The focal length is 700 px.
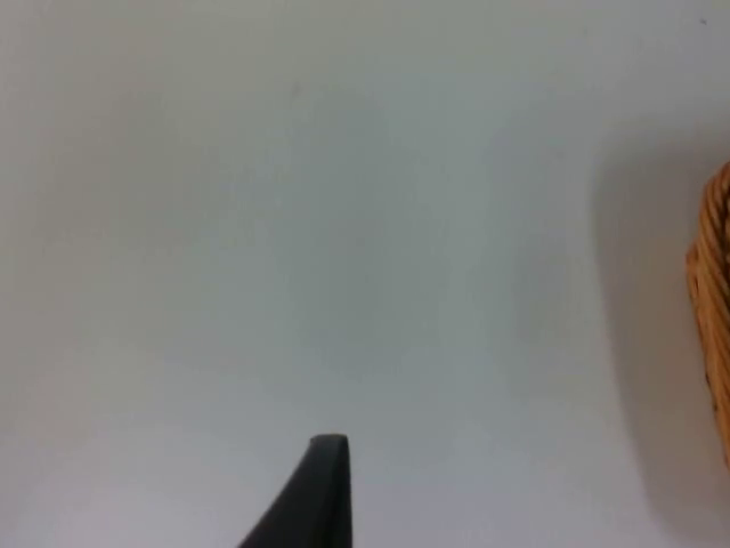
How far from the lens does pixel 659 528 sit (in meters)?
0.340

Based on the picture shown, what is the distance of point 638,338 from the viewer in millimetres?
351

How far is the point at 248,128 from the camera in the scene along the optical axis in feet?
1.152

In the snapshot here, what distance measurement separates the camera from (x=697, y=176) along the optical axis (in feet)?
1.200

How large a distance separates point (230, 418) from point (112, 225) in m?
0.109

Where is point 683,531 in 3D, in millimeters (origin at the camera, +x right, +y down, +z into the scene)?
(152, 118, 340)

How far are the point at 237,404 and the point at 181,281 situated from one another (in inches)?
2.56

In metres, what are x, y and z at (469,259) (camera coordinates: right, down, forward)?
(0.050, -0.013, 0.350)

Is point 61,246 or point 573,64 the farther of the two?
point 573,64

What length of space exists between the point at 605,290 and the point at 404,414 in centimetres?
11.9

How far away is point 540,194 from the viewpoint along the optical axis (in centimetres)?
35.8

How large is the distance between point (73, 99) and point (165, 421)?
0.537 ft

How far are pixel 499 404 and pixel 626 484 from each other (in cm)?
7.2

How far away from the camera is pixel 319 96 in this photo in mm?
356

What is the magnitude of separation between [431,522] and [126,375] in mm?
160

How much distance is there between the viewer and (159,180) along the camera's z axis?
0.344 meters

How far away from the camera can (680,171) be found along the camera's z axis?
36.5cm

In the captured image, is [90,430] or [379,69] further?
[379,69]

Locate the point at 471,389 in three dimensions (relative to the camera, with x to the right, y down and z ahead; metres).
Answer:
(0.050, 0.050, 0.342)

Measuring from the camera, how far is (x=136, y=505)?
323 millimetres
